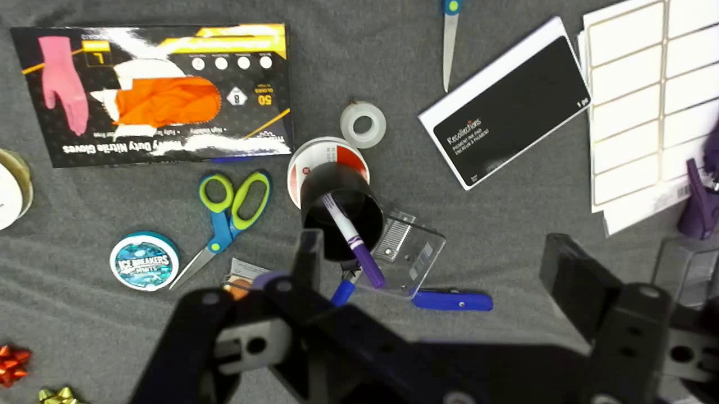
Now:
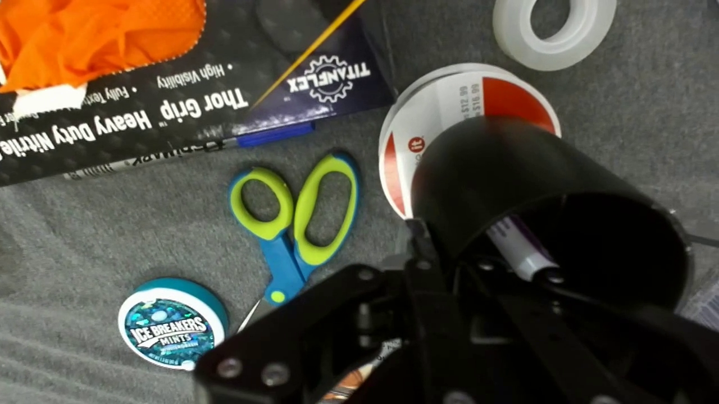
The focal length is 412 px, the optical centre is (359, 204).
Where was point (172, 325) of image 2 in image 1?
[146, 260]
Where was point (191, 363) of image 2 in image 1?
[153, 286]
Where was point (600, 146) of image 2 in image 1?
[384, 183]
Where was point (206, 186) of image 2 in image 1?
[185, 179]
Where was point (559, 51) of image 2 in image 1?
[365, 141]
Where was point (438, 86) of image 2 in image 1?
[317, 145]
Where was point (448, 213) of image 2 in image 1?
[308, 197]
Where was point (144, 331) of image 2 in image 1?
[127, 262]
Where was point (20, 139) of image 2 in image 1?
[110, 145]
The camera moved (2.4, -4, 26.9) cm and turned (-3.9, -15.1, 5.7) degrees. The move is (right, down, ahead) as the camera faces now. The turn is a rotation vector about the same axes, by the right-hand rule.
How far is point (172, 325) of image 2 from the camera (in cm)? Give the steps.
In image 1: (146, 260)
Lens distortion: small
Without the rotation = (146, 260) rotated by (3.9, 15.1, -5.7) degrees = (275, 242)
Disparity in x = 275 − 172 = 103 px
Pixels from centre = 275 − 359 = -84 px
Depth = (focal length × move right − pixels from centre × move ahead) ÷ disparity = (412 × 2.4 − (-84) × 26.9) ÷ 103 = (988.8 − (-2259.6)) ÷ 103 = 3248.4 ÷ 103 = 31.5 cm
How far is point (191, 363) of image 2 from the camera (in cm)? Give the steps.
In image 1: (153, 286)
Lens distortion: small
Without the rotation = (153, 286) rotated by (3.9, 15.1, -5.7) degrees = (284, 264)
Disparity in y = 264 − 363 = -99 px
Pixels from centre = 264 − 204 = 60 px
Depth = (focal length × move down − pixels from centre × move ahead) ÷ disparity = (412 × (-4) − 60 × 26.9) ÷ (-99) = (-1648 − 1614) ÷ (-99) = -3262 ÷ (-99) = 32.9 cm
